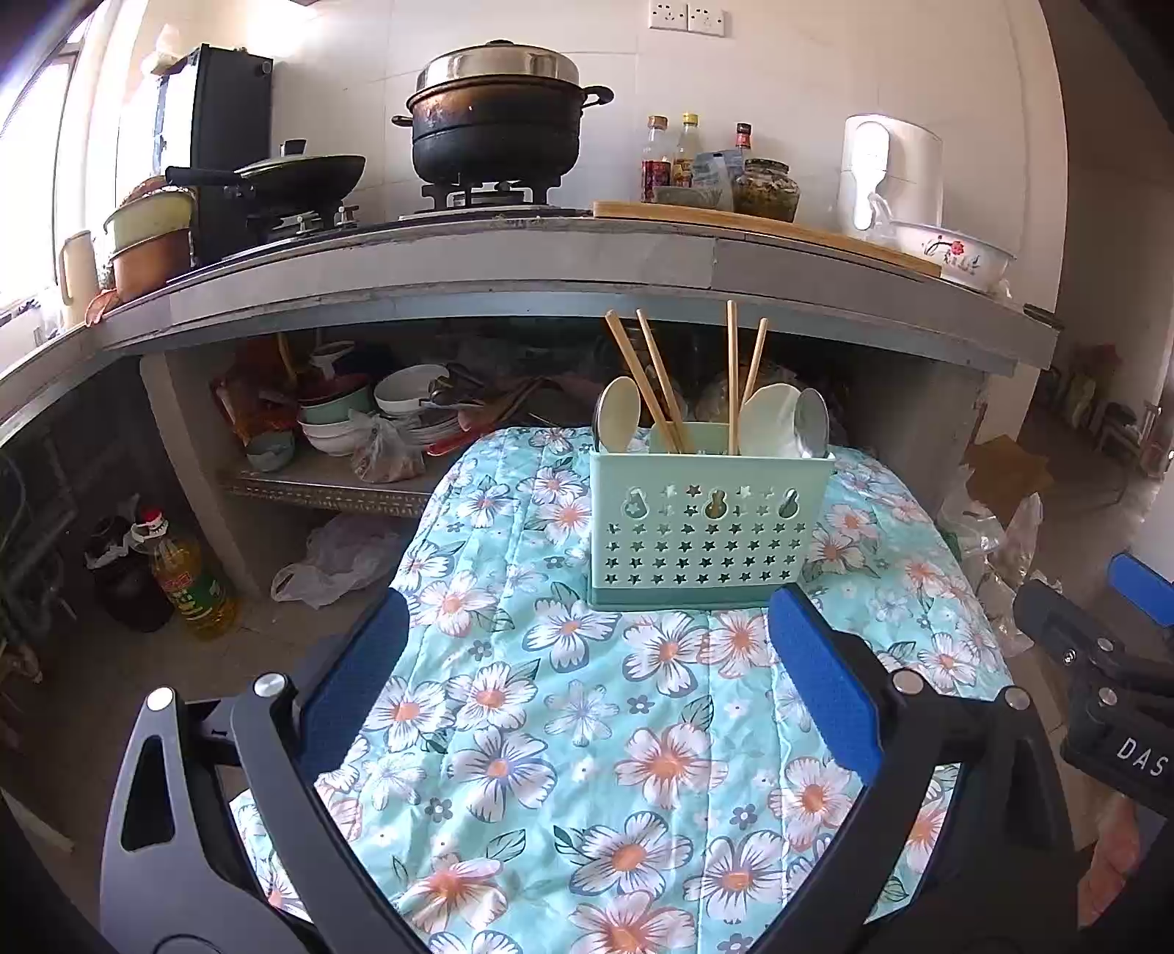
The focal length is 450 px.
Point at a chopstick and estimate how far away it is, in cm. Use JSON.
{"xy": [662, 372], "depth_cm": 34.7}
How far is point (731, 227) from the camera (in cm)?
40.8
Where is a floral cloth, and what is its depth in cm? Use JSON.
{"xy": [556, 773], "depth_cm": 23.6}
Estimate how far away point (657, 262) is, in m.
0.422
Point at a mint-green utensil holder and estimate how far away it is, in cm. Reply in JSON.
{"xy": [711, 528], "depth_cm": 32.7}
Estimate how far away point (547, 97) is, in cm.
47.5
